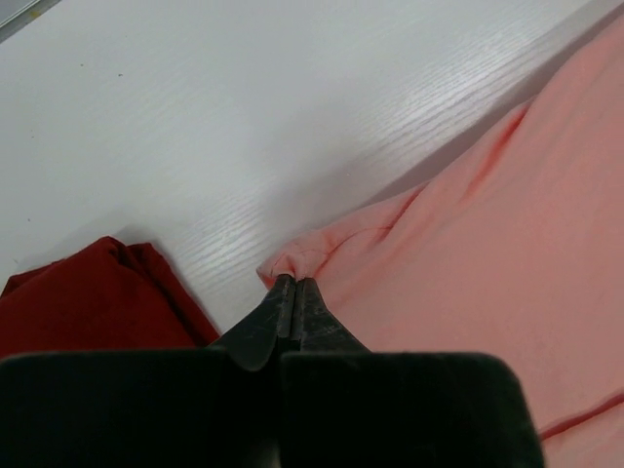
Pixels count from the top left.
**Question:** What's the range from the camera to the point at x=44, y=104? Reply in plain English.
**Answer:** 219 millimeters from the camera.

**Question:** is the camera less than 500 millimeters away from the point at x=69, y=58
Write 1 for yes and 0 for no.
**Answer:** 1

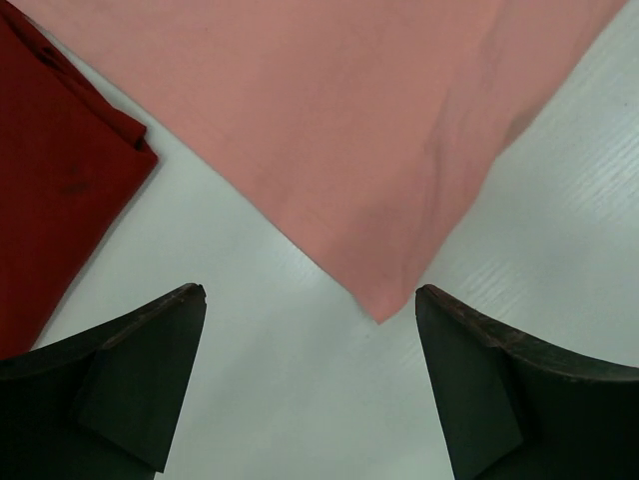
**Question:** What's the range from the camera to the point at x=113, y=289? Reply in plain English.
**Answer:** 315 millimeters from the camera.

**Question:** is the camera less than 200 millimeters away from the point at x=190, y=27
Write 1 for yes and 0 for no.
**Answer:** 0

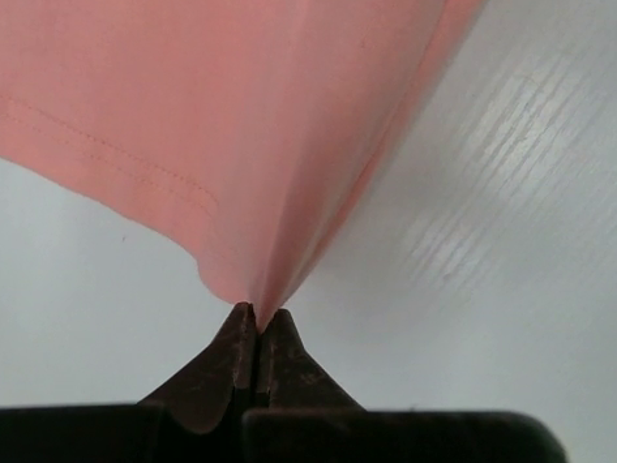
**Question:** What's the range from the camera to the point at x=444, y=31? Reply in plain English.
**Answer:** 146 millimeters from the camera.

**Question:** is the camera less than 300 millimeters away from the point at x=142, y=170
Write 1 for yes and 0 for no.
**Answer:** 1

